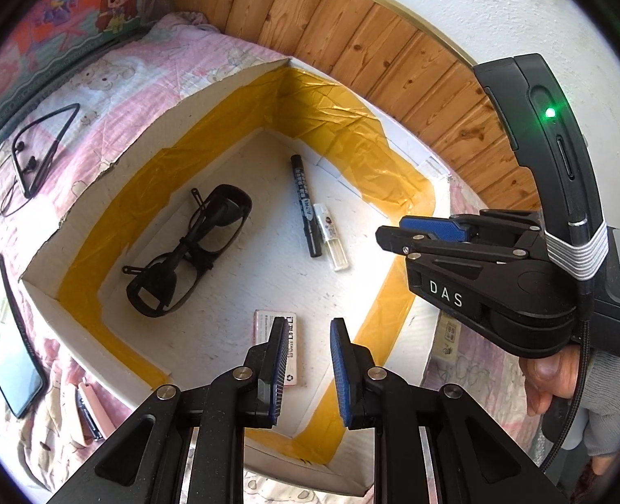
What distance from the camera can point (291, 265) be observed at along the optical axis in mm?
258

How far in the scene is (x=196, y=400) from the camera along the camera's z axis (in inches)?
2.58

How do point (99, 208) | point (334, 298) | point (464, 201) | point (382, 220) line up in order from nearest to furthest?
point (99, 208), point (334, 298), point (382, 220), point (464, 201)

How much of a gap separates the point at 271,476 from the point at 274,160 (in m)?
0.308

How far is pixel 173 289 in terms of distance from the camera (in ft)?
0.585

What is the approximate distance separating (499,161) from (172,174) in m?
0.617

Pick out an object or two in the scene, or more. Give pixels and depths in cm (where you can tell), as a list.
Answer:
- phone (8, 337)
- neckband earphone (37, 153)
- pink quilt (127, 96): 24.5 cm
- white foam box (86, 251)
- staple box (292, 358)
- black marker (306, 210): 27.5 cm

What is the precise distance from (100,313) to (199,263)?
10.4 centimetres

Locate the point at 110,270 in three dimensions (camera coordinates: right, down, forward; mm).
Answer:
(-165, 14, 160)

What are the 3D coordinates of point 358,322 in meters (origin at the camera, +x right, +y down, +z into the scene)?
(0.054, 0.077, 0.264)

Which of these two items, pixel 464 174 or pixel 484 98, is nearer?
pixel 484 98

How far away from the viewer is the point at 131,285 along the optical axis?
0.171 meters

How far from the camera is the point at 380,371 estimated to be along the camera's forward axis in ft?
0.253

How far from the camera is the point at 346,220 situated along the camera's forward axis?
309mm

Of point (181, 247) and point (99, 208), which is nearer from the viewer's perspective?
point (99, 208)

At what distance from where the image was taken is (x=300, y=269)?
0.856 ft

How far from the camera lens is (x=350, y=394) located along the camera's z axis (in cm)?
7.0

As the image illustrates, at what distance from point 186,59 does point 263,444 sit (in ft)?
1.769
